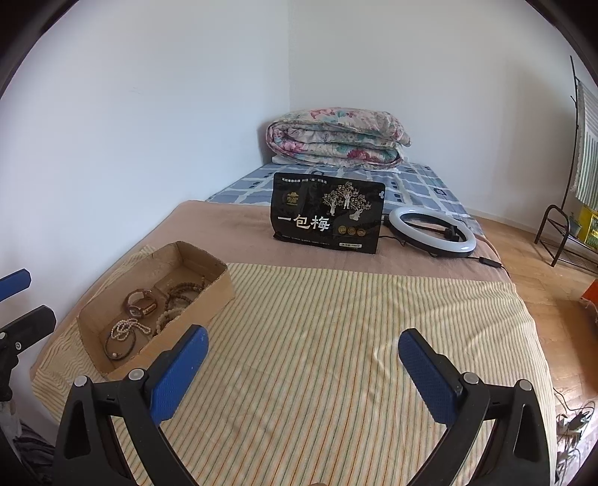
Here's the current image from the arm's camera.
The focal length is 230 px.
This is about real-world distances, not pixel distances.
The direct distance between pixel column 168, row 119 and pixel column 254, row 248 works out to 0.517 m.
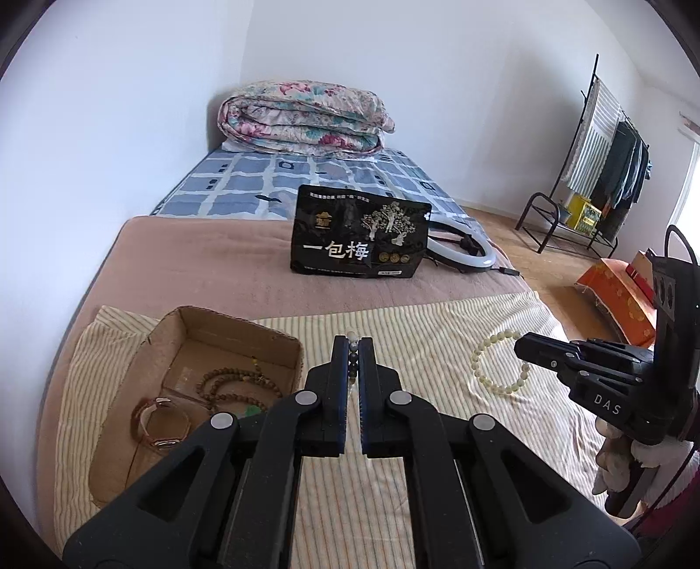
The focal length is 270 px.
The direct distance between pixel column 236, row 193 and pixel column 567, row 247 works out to 2.609 m.
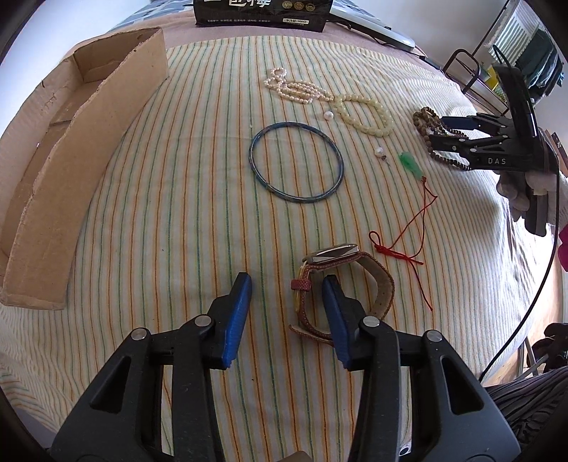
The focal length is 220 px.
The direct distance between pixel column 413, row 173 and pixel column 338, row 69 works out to 0.160 m.
